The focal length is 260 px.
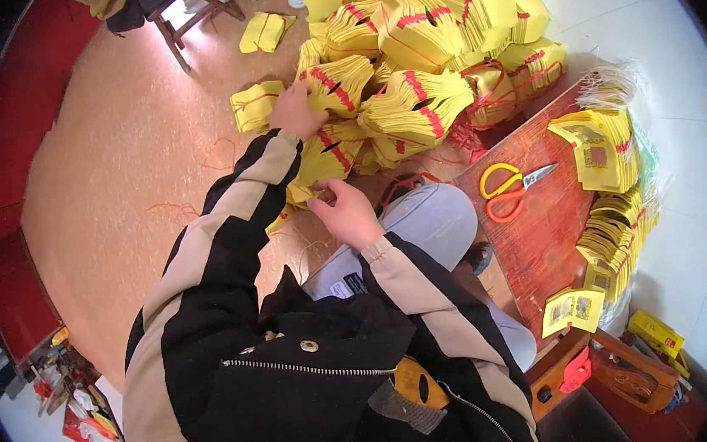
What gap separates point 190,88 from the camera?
0.76m

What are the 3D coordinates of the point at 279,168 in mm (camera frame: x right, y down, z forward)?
(-113, -81, 385)

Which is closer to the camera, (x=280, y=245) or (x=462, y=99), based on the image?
(x=462, y=99)

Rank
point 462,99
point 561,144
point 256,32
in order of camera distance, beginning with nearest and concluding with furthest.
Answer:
point 462,99 < point 561,144 < point 256,32

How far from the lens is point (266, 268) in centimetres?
92.7

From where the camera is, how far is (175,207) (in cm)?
85.7

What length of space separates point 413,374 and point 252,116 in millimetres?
770

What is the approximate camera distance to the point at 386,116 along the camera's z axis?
37.8cm

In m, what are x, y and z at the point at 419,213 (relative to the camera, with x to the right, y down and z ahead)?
(0.105, -0.012, 0.408)

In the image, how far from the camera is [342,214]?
1.264ft

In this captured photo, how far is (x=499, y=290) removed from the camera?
3.286 feet

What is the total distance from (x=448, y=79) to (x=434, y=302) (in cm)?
35.7

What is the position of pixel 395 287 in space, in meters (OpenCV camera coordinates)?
(0.056, 0.087, 0.333)

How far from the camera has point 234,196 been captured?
345 mm

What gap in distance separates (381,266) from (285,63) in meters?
0.82

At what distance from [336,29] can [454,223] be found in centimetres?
46.5

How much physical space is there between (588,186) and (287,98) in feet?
2.33

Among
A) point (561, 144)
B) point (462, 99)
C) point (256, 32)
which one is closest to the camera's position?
point (462, 99)

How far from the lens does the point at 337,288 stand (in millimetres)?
433

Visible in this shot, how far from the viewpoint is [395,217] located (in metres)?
0.43

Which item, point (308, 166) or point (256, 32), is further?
point (256, 32)

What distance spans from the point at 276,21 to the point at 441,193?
0.77 meters

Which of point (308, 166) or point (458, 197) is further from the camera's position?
point (308, 166)
